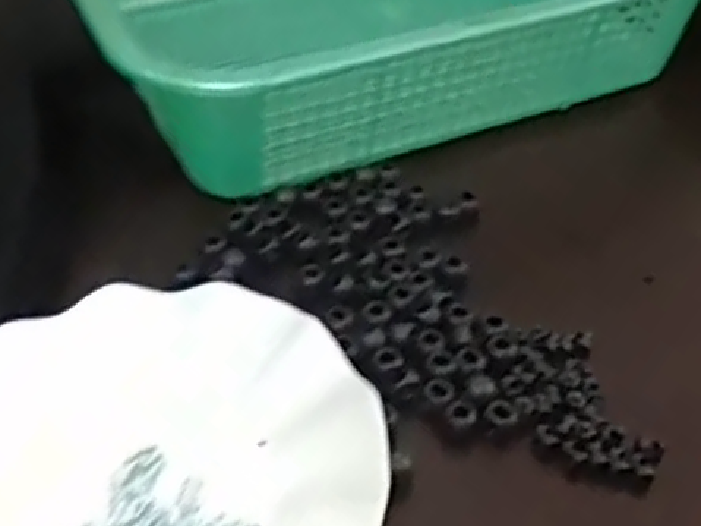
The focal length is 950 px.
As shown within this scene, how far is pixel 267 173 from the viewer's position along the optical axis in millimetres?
507

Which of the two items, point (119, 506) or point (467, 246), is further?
point (467, 246)

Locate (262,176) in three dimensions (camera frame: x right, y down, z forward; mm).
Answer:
(-46, -46, 507)

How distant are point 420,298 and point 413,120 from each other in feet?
0.389

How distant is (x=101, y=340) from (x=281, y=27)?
313 mm

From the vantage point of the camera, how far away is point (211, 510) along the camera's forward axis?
383 mm

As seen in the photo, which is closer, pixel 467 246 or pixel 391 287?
pixel 391 287

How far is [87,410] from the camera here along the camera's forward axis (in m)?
0.408

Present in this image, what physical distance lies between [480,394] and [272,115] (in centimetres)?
17.4

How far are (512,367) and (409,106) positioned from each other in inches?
6.37

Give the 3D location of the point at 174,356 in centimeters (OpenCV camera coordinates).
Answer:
(-7.5, 4.0, 42.5)

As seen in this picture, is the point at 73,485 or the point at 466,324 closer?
the point at 73,485

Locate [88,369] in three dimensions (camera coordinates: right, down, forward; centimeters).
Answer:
(-11.0, 4.4, 41.8)

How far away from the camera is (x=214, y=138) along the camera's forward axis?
19.76 inches

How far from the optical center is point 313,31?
0.673m

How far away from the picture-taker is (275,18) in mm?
663

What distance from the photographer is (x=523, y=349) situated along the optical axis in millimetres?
440

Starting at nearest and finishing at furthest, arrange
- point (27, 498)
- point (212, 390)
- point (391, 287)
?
point (27, 498), point (212, 390), point (391, 287)

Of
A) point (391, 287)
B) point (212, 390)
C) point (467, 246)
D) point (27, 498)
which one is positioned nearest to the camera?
point (27, 498)

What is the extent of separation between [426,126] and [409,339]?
150 mm

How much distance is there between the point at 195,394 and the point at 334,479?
7.4 cm

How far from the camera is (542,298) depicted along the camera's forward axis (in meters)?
0.517

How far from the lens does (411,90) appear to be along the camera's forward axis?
507 mm
